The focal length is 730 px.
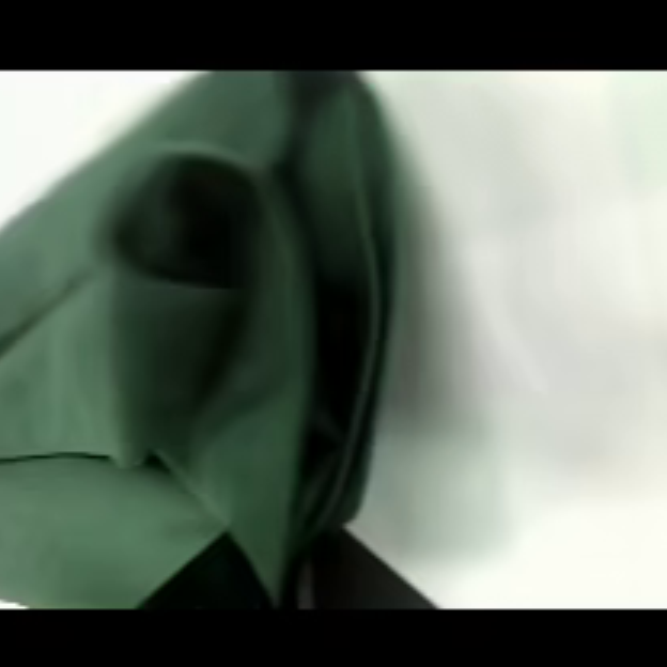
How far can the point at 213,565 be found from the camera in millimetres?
143

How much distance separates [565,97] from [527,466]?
8.0 centimetres

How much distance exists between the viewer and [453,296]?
174 millimetres

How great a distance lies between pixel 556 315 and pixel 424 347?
36mm

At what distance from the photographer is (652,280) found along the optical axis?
0.469ft

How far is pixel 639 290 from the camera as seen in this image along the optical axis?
0.145 meters

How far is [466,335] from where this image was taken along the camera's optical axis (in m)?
0.174

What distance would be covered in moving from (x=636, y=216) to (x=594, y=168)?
0.039ft

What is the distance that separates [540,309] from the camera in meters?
0.160

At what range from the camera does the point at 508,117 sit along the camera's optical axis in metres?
0.153

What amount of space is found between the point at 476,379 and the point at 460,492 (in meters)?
0.033

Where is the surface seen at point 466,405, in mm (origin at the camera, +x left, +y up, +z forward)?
(-32, -18, 180)

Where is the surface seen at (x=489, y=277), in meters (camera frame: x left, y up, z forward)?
(-0.034, 0.012, 0.166)

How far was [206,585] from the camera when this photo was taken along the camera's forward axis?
134 mm

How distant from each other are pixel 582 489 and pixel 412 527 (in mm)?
54

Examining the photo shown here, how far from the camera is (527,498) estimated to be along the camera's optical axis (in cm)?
17.7

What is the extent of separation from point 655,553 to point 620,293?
5.7cm

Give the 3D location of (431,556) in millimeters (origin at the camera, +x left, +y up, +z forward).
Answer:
(-27, -62, 202)
